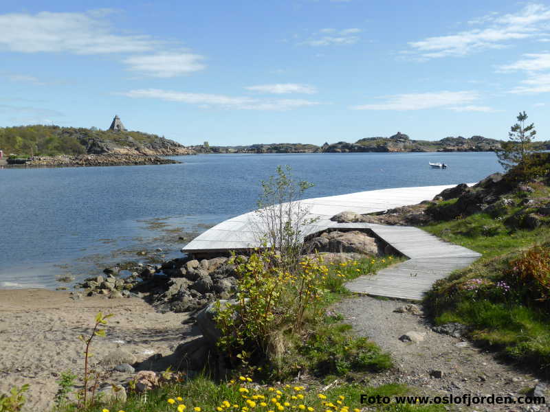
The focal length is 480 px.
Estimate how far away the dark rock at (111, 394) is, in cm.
543.8
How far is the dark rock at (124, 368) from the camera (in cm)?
728.5
